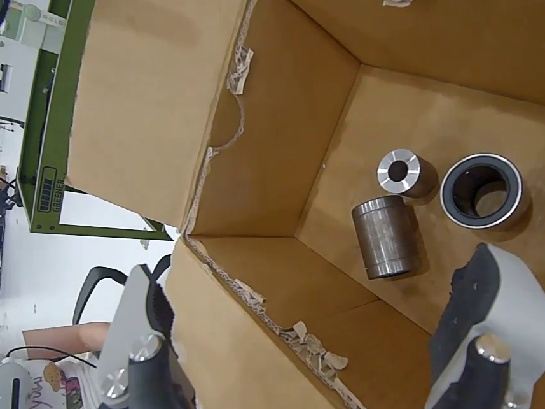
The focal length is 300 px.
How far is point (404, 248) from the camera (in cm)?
26.3
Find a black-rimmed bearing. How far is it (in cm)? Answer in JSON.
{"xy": [479, 175], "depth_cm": 21.7}
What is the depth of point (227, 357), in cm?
23.7
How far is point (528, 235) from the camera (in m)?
0.24
